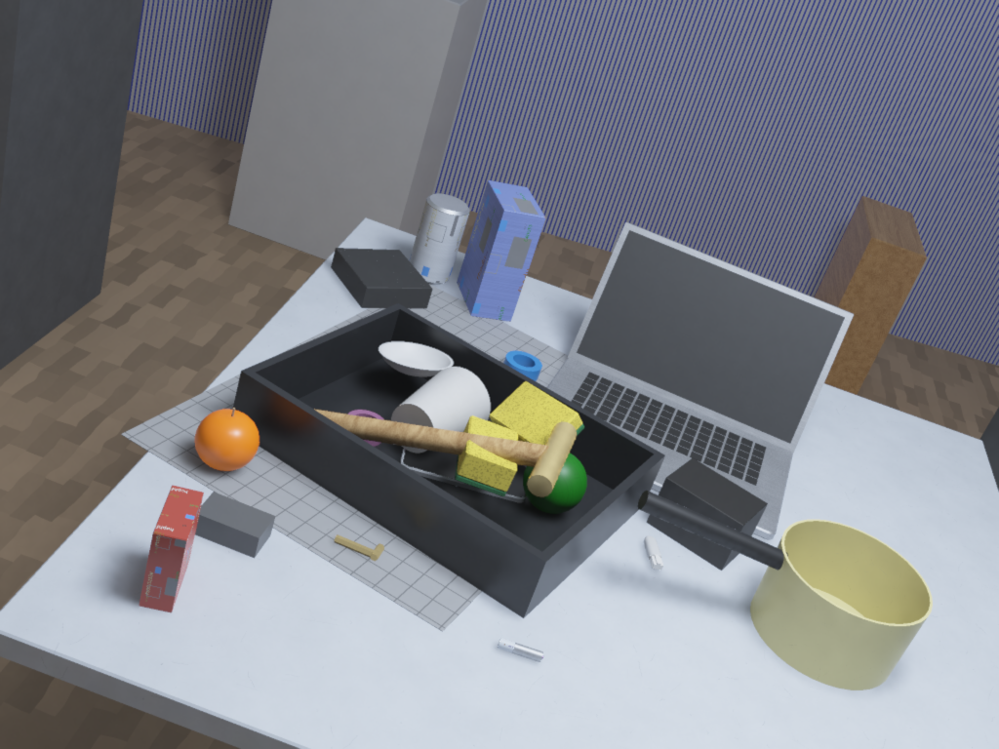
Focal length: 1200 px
(1) Need depth of the box near (712, 503) from the camera. Answer in a sentence.
Solution: Judging by eye, the box near (712, 503) is 4.5 ft from the camera.
(2) What's the spatial distance between the hammer near (457, 442) and the point at (460, 233)? Answer in a sentence.
Solution: The distance from the hammer near (457, 442) to the point at (460, 233) is 1.8 ft.
(3) Need depth of the pot near (836, 574) from the camera. Answer in a sentence.
Solution: Seen from the camera, the pot near (836, 574) lies at a depth of 4.6 ft.
(4) The point at (934, 56) is how far from the camera? Answer in a sentence.
Solution: The distance between the lens and the point at (934, 56) is 13.8 ft.
(5) At what distance from the camera does the point at (742, 608) appear? Answer in a sentence.
Solution: The point at (742, 608) has a depth from the camera of 4.4 ft.
